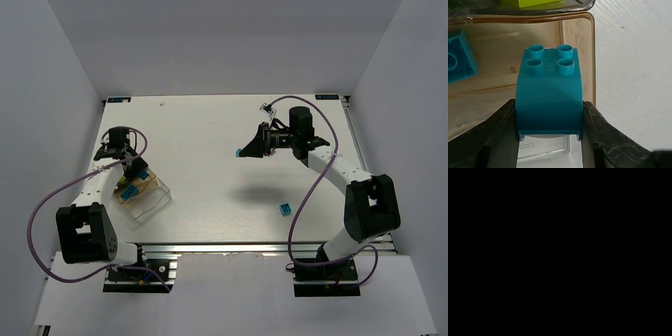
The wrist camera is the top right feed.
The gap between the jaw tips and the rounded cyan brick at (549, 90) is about 1 inch.
